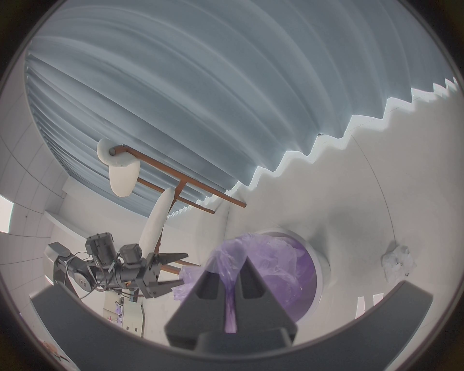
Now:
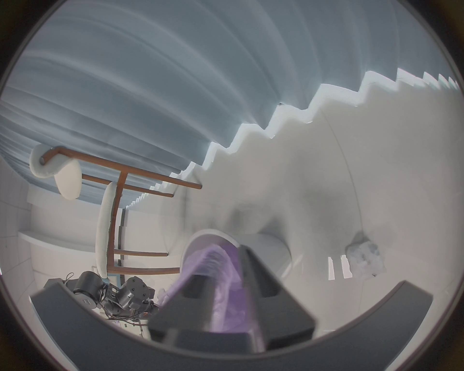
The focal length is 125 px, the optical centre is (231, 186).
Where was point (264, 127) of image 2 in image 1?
[306, 154]
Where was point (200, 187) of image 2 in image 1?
[244, 205]
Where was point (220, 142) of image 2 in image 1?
[267, 166]
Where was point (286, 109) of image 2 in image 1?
[324, 139]
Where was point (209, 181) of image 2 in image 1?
[253, 201]
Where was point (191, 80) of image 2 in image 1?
[249, 112]
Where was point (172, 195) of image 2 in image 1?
[214, 212]
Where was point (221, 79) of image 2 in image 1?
[277, 114]
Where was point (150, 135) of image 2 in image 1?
[209, 154]
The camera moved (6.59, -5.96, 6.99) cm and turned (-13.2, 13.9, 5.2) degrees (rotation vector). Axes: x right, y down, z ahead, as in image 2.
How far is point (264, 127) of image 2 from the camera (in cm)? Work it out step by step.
Match in image 1: (306, 154)
Lens distortion: too large to triangulate
Estimated depth: about 43.4 cm
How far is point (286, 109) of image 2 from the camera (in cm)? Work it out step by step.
Match in image 1: (324, 139)
Lens distortion: too large to triangulate
Estimated depth: about 42.2 cm
